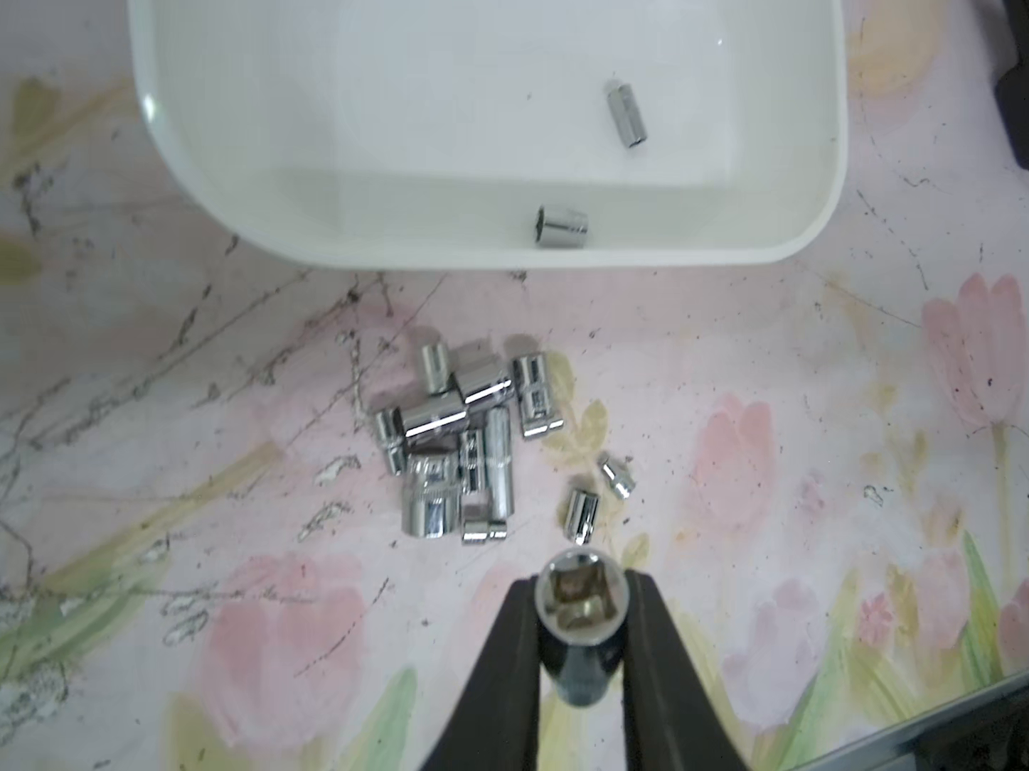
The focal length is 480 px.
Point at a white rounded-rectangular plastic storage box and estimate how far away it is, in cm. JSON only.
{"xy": [377, 67], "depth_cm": 19.8}
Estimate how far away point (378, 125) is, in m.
0.197
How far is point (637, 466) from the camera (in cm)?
23.6
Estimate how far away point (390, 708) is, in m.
0.199
